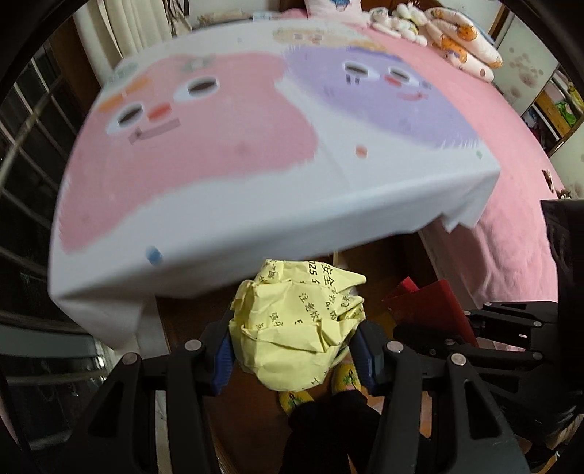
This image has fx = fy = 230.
Which of these two is further from the camera: pixel <401, 187>, pixel <408, 99>? -> pixel <408, 99>
What's the z-distance of pixel <338, 169> from the camera? No need to be exact. -> approximately 20 cm
Is the camera more than 40 cm away from pixel <154, 148>? (Y/N) -> N
How far back from the lens is pixel <417, 194>? No need to be exact. -> approximately 21 cm
What is the direct line distance between pixel <408, 99> and pixel <338, 169>? No need to be exact. -> approximately 22 cm
What's the as-the-crow-flies distance from pixel <338, 191> to pixel <154, 148>? No need to be exact. -> approximately 20 cm
If you stretched a string from pixel <417, 194> straight to pixel <336, 162>, how long would it be? No need to be exact. -> approximately 10 cm
